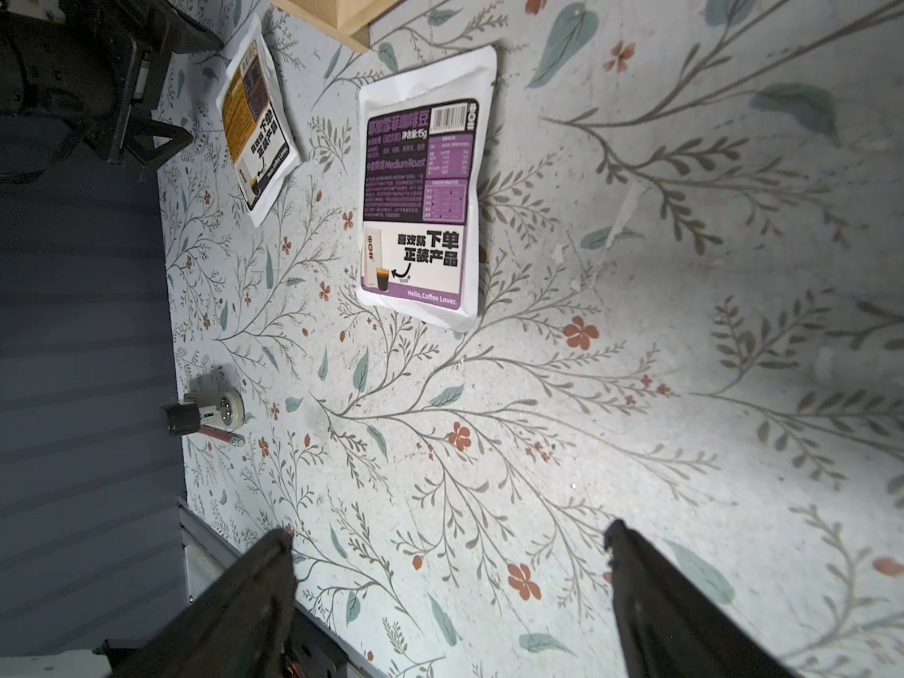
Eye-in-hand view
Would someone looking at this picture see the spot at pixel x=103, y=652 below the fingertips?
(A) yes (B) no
A
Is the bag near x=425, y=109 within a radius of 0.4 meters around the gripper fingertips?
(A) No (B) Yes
B
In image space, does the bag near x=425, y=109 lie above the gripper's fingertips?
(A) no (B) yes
B
